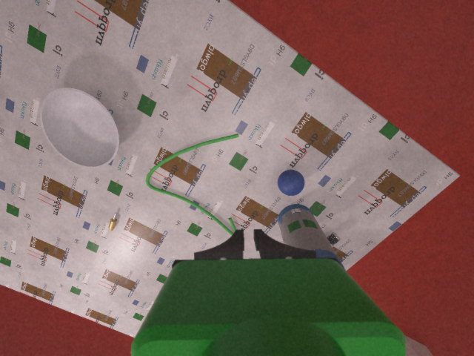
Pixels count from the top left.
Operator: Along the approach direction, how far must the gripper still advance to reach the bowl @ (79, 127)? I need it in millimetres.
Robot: 148
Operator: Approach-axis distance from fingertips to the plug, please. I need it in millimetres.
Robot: 181
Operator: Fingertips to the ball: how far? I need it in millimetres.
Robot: 133
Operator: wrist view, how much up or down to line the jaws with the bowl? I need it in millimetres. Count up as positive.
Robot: +103
